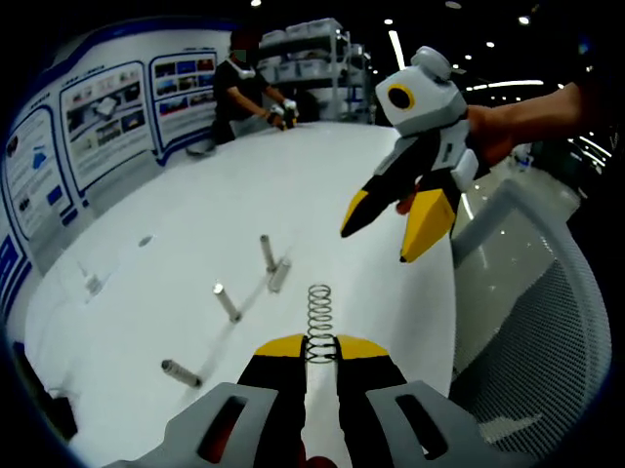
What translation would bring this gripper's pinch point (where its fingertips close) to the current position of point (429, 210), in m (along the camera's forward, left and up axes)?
(-0.005, -0.065, 0.076)

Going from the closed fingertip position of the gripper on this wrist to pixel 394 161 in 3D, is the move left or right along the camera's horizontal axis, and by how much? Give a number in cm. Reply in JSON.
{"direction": "right", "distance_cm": 7.1}

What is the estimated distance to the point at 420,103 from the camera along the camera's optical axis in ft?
0.429

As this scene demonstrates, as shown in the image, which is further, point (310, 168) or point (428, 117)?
point (310, 168)

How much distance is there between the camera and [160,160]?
1588mm

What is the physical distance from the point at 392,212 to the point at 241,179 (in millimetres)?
431

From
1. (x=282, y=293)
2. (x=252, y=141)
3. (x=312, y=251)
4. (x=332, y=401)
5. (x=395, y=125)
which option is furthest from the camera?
(x=252, y=141)

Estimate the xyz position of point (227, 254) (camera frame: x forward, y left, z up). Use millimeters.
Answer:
(315, 144, -26)

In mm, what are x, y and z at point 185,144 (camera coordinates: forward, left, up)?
(1805, 1458, 1050)

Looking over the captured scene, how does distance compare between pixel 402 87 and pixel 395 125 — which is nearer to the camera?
pixel 402 87

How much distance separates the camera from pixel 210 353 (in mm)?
186

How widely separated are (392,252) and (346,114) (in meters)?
2.893

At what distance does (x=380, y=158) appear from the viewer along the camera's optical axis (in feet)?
2.223

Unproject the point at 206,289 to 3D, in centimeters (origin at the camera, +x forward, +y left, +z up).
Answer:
(26.0, 15.5, -7.1)

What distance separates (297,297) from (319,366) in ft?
0.302

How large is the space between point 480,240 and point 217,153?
1126 mm

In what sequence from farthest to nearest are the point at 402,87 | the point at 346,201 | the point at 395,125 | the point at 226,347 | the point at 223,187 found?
the point at 223,187 > the point at 346,201 > the point at 226,347 > the point at 395,125 > the point at 402,87

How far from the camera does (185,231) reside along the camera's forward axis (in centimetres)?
37.5

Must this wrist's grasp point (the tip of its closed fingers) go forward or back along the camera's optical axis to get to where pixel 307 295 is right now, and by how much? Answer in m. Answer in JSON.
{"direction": "forward", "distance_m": 0.134}

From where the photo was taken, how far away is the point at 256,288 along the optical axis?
0.262m

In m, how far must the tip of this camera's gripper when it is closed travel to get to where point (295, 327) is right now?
0.111

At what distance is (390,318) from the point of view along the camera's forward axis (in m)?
0.217

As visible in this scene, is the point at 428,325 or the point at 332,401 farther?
the point at 428,325

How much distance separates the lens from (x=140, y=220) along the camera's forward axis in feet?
1.427

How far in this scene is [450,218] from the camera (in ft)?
0.375

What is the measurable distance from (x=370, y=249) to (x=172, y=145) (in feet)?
7.644

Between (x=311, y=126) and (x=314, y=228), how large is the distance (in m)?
1.333
